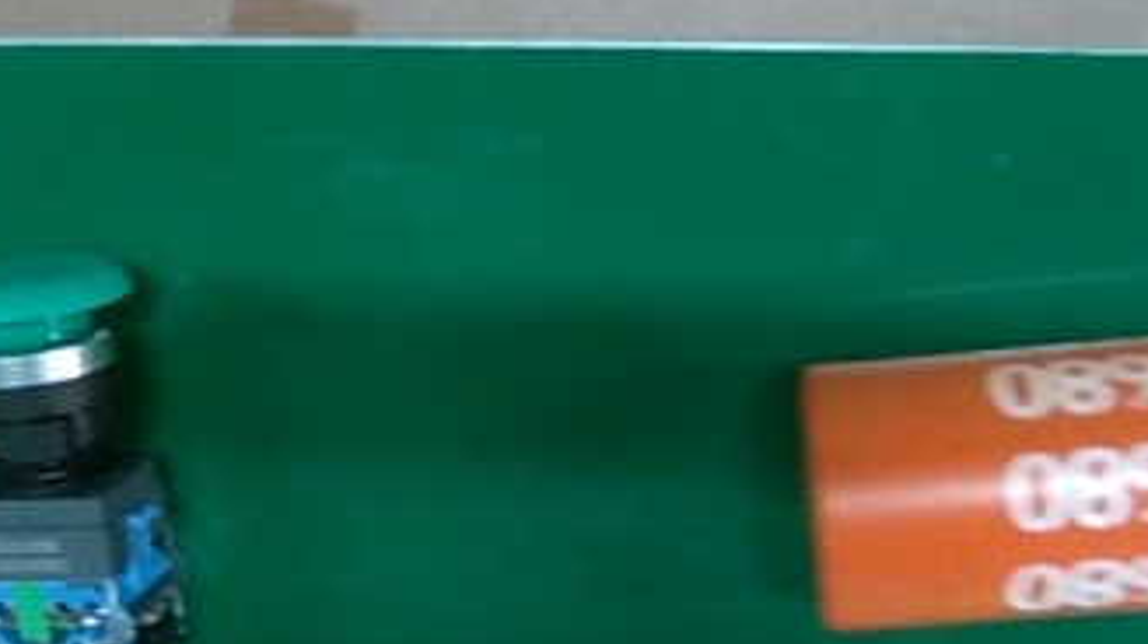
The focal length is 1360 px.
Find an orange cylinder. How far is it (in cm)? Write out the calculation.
Location: (1142, 474)
Opposite edges: (1078, 343), (1096, 609)
Span in pixels = sqrt((1096 - 1078)**2 + (609 - 343)**2) = 267 px
Physical span ~ 4.2 cm
Depth = focal length * physical span / span in pixels = 1360 * 4.2 / 267 = 21.4 cm
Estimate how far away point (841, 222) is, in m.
0.24
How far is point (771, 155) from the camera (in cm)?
23.5
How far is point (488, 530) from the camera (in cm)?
25.4
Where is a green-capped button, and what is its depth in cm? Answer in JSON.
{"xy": [22, 306], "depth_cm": 23.6}
